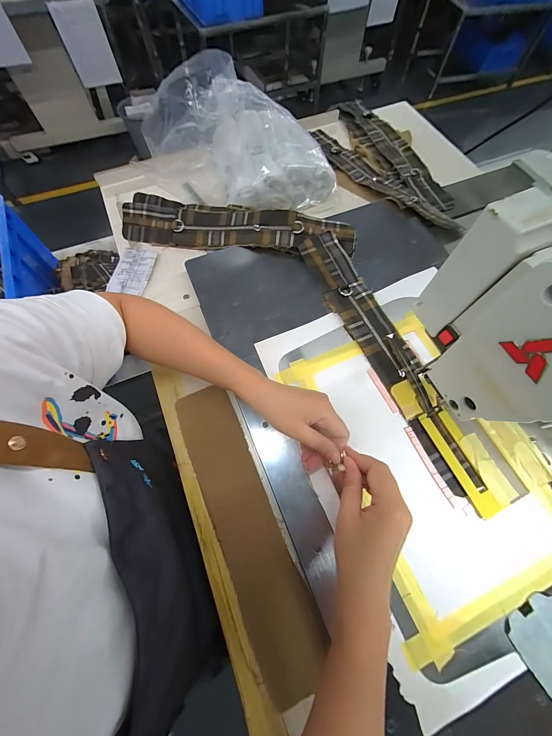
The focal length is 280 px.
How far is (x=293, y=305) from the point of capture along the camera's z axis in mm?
466

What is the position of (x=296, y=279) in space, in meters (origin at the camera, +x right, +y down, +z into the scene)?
(0.036, -0.156, 0.486)

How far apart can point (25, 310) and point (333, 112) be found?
0.808 m

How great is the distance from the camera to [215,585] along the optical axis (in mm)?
330

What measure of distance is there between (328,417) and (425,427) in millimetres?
161

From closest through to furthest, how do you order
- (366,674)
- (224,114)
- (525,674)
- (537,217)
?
(537,217)
(366,674)
(525,674)
(224,114)

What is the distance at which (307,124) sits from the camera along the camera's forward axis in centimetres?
68.4

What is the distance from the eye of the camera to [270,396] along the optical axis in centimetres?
31.8

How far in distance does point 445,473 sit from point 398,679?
0.718ft

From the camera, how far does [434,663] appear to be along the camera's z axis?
28.4cm

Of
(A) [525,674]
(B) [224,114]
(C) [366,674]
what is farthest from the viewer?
(B) [224,114]

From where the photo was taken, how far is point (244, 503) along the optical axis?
14.46 inches

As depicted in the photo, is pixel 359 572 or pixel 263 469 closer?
pixel 359 572

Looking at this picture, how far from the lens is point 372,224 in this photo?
538 millimetres

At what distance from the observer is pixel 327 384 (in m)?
0.409

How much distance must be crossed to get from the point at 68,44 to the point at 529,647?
2.481m

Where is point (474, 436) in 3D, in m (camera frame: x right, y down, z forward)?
(0.269, 0.094, 0.375)

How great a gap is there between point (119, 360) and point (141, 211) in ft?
1.189

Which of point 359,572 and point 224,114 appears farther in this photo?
point 224,114

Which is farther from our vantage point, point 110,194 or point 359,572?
point 110,194

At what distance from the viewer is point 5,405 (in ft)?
0.685

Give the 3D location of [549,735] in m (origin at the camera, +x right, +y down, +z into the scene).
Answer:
(0.264, 0.354, 0.266)

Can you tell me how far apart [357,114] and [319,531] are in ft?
3.015
